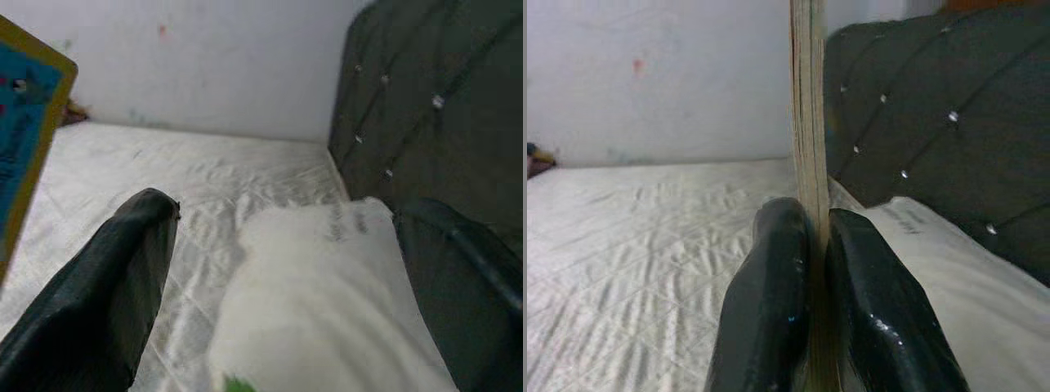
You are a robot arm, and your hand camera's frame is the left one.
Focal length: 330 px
**Question:** For the pillow at pixel column 326, row 271 and point column 106, row 245, how much farther from the camera is the first?
Options: 20cm | 35cm
**Answer:** 35cm

**Question:** For point column 401, row 141 and point column 468, row 179, how much farther from the camera is the first?
Options: 13cm | 22cm | 36cm | 58cm
**Answer:** 22cm

**Question:** For point column 485, row 28 and point column 14, row 147, how much farther from the camera is the first?
Options: 35cm | 15cm | 52cm | 23cm
**Answer:** 23cm

**Question:** For point column 223, row 182 and point column 353, row 244, how much farther from the camera is the first?
Options: 54cm | 88cm
**Answer:** 54cm

**Question:** Tell me the distance between the pillow at pixel column 326, row 271 and point column 401, row 141.
Options: 37cm | 149cm | 74cm | 302cm
**Answer:** 37cm

**Question:** Estimate the distance that separates point column 485, row 28 and point column 106, row 245.
Options: 55cm | 31cm
**Answer:** 55cm

